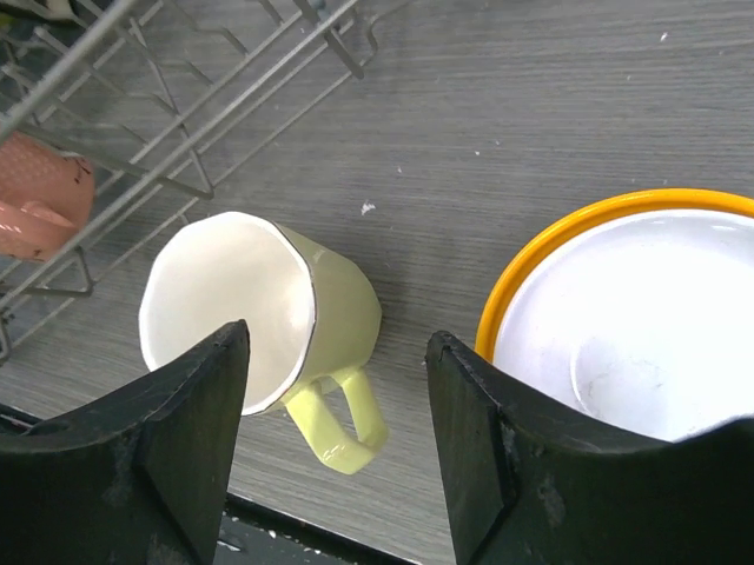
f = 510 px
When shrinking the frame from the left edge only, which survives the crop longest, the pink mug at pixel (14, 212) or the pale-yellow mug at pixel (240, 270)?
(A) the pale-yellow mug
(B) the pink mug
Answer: (A) the pale-yellow mug
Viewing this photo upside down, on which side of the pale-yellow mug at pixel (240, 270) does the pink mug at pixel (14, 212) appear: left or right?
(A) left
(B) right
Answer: (B) right
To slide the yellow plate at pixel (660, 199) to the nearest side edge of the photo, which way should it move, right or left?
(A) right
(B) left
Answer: (A) right
